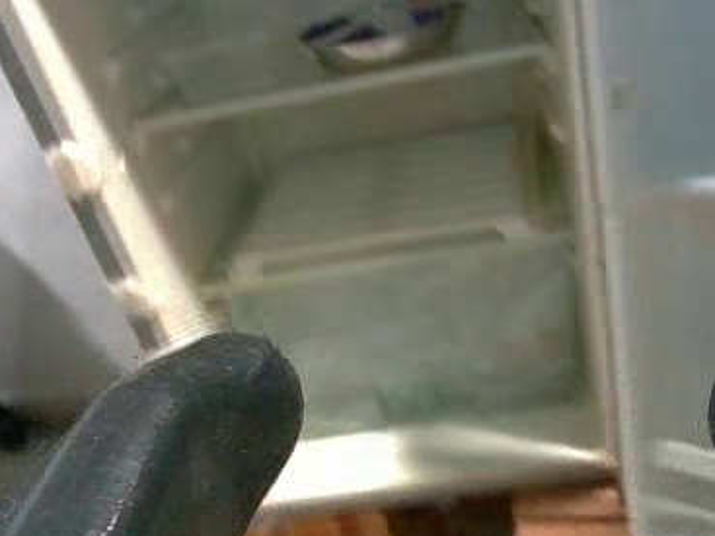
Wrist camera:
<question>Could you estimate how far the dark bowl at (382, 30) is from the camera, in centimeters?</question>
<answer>around 72.5cm</answer>
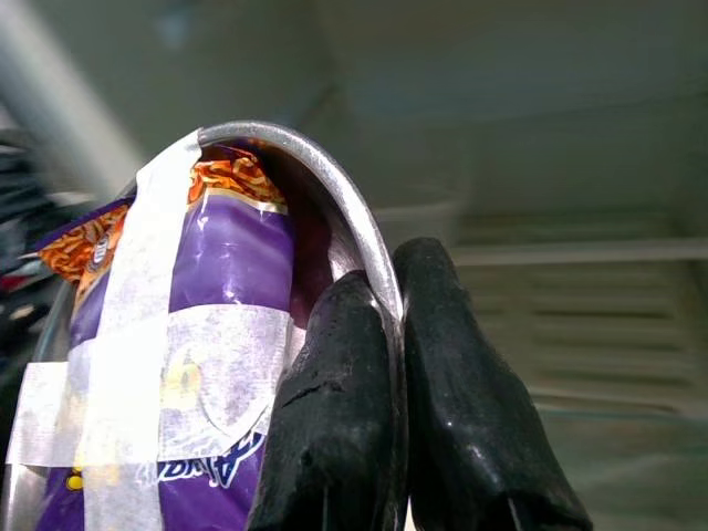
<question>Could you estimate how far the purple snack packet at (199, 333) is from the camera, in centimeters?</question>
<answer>around 10.5cm</answer>
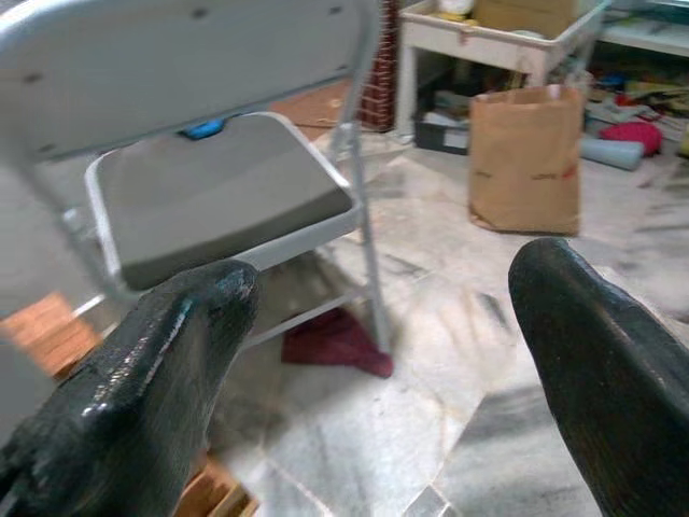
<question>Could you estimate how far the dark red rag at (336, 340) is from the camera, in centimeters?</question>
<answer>around 96.7cm</answer>
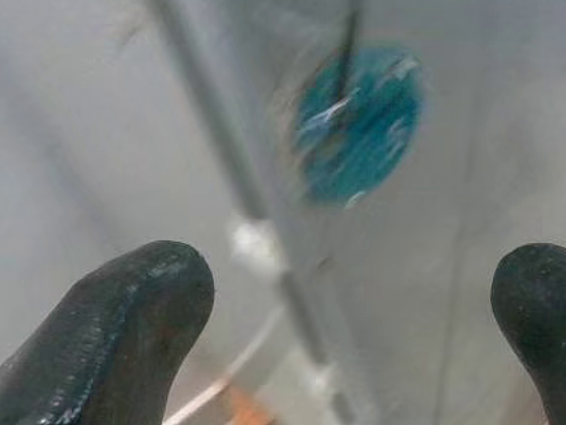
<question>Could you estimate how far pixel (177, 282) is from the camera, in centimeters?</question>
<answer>around 8.8cm</answer>
